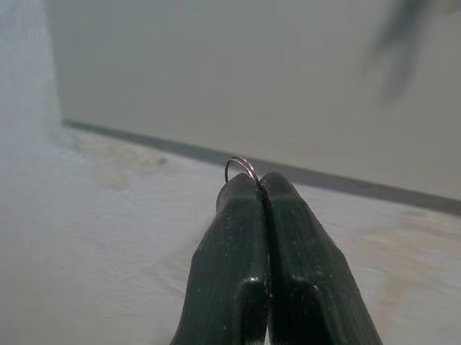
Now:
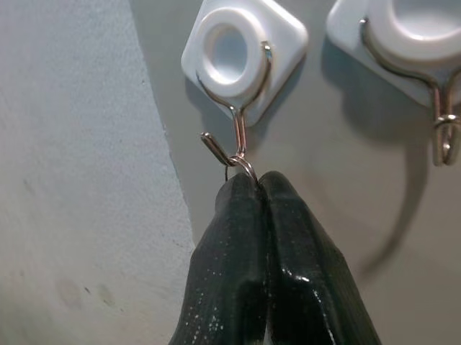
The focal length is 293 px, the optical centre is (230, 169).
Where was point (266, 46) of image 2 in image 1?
out of view
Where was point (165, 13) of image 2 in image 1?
out of view
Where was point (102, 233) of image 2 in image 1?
out of view
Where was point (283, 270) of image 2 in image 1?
on the gripper
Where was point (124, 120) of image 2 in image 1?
out of view
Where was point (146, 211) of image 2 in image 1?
out of view
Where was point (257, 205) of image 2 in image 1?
on the gripper
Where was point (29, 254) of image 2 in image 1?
out of view
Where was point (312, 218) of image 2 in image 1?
on the gripper
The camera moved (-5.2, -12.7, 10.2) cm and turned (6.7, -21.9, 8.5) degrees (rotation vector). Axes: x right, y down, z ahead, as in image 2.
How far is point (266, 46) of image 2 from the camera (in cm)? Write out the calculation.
Match in image 1: out of view, so can't triangulate
Depth by eye ≈ 9.4 cm
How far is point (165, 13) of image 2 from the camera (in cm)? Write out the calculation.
Match in image 1: out of view, so can't triangulate
Depth by eye ≈ 12.6 cm
